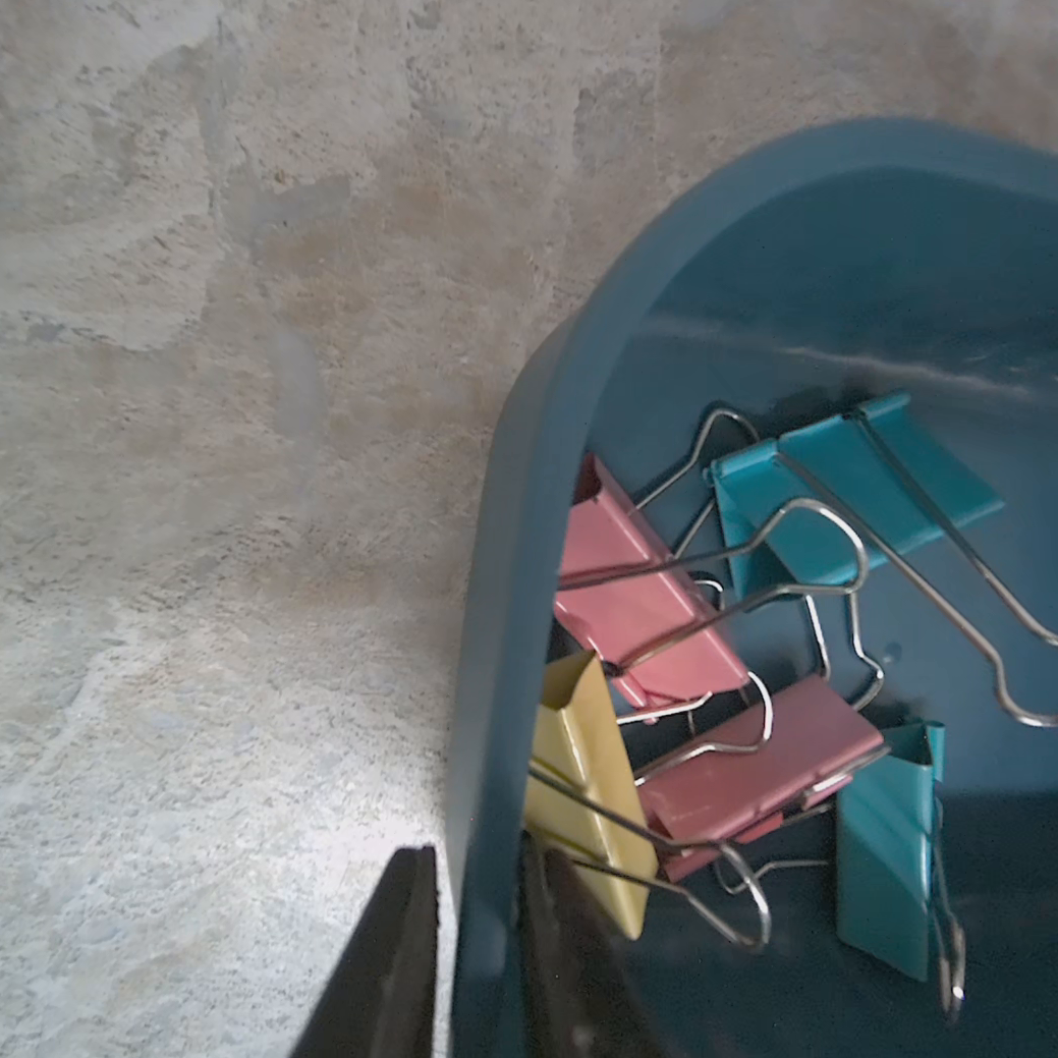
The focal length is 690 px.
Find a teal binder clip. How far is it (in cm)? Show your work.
Location: (894, 909)
Endpoints: (835, 879), (942, 869)
Size in pixels = √((942 − 835)² + (879 − 869)²) = 107 px
True size ≈ 2.3 cm
Depth = focal length × true size ÷ size in pixels = 690 × 2.3 ÷ 107 = 14.8 cm
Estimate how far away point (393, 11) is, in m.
0.12
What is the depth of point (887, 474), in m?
0.14
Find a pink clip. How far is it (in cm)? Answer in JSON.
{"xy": [711, 795], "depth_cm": 13.9}
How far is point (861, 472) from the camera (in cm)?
14.3
